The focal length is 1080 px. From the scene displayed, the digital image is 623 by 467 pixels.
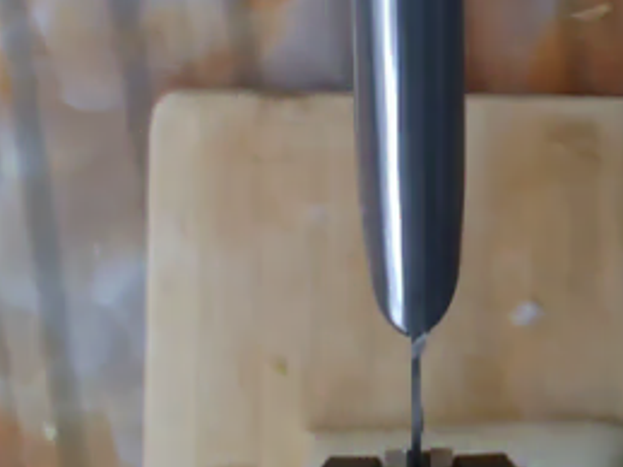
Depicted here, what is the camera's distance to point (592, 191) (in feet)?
1.219

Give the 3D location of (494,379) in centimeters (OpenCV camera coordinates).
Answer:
(6.3, 5.1, 37.6)

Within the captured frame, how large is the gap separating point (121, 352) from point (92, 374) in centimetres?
1.3

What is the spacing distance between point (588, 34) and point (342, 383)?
0.153 m

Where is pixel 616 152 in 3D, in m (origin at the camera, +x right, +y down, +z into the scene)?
(0.107, -0.028, 0.370)

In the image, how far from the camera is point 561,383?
37.4cm

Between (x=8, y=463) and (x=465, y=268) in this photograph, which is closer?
(x=465, y=268)

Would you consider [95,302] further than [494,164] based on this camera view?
Yes

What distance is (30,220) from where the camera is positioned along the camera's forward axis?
15.88 inches

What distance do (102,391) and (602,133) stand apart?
0.656 feet

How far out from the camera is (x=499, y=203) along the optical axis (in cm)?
37.5

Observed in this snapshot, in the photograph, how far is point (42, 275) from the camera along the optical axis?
1.325 feet

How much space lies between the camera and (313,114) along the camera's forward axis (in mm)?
378

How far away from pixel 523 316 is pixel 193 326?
0.373ft

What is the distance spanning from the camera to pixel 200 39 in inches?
15.59

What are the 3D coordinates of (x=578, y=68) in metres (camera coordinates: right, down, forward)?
(0.097, -0.060, 0.386)

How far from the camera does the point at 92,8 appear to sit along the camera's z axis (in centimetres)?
39.8

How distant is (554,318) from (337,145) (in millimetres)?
97

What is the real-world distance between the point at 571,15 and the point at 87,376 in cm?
21.7

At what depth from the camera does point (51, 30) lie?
40.0cm
